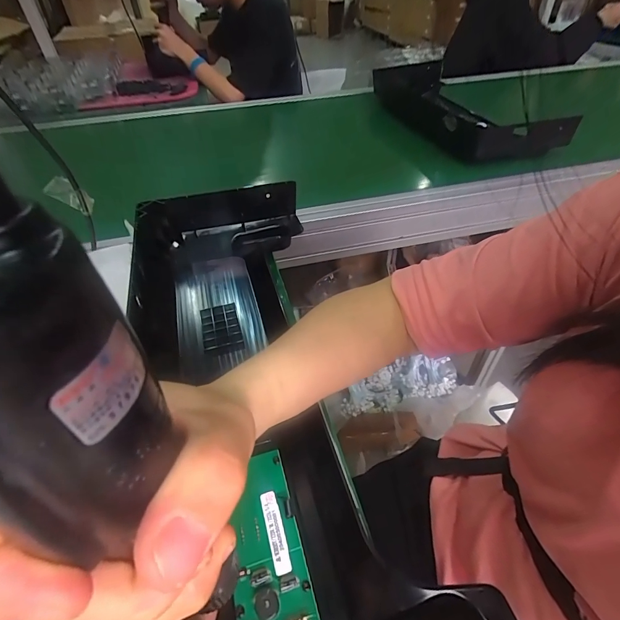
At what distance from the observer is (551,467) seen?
253mm

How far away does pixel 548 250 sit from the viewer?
238mm

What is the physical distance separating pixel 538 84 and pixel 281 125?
0.93 metres

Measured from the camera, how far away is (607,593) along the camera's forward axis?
0.21 metres

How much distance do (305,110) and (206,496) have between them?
110.5 centimetres

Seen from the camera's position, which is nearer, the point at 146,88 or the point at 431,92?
the point at 431,92

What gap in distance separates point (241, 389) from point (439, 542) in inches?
12.62

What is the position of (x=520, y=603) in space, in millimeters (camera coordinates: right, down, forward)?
(177, 246, 303)

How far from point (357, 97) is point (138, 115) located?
62.2cm

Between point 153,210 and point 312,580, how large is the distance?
0.41 meters

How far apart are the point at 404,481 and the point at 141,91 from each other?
1280mm

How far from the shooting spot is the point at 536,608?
0.29 metres

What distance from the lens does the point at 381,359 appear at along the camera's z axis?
30.5 centimetres

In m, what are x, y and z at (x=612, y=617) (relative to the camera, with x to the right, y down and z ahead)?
(0.176, 0.179, 0.210)

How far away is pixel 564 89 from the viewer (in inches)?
49.84

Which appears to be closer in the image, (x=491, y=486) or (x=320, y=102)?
(x=491, y=486)

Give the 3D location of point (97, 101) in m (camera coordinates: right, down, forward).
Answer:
(-0.619, -0.608, 1.052)

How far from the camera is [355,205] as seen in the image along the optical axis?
0.57 meters

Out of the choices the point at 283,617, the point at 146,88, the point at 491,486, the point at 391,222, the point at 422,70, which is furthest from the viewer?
the point at 146,88

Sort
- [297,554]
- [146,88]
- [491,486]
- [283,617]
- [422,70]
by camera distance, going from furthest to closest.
[146,88]
[422,70]
[491,486]
[297,554]
[283,617]

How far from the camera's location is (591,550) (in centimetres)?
22.0

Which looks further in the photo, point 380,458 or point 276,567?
point 380,458

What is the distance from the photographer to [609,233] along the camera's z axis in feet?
0.69
